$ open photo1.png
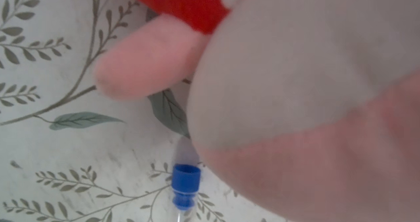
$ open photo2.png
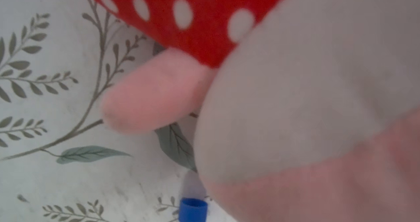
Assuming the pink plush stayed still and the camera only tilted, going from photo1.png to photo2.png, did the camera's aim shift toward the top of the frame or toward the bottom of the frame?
toward the top of the frame

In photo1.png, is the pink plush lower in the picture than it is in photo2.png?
no

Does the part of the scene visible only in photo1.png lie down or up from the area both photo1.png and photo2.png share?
down

